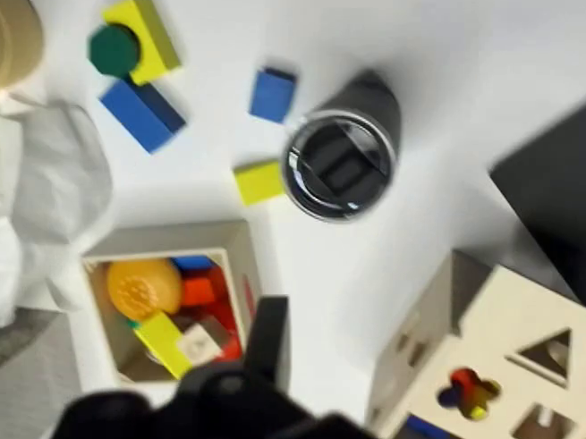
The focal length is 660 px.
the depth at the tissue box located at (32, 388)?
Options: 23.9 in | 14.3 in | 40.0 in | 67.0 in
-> 23.9 in
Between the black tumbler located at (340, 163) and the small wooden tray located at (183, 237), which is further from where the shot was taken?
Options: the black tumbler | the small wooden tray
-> the small wooden tray
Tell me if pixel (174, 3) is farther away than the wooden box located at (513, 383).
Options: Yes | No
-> Yes
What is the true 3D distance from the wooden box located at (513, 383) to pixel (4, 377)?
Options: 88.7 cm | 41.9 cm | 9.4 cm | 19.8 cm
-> 41.9 cm
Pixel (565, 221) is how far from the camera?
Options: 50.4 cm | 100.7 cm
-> 50.4 cm
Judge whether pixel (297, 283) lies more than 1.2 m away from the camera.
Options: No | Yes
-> No
